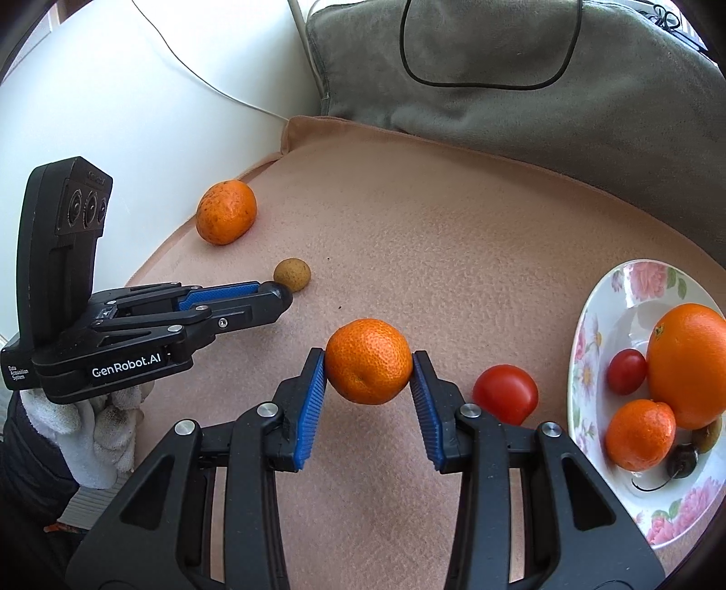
Can you see a plate?
Answer:
Yes.
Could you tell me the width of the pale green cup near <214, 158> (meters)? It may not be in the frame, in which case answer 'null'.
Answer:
null
What's the actual width across the round mandarin near <369, 361> (meters)? It may not be in the frame, in which case answer 'null'.
Answer:
0.035 m
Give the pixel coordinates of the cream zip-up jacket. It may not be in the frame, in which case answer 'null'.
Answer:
null
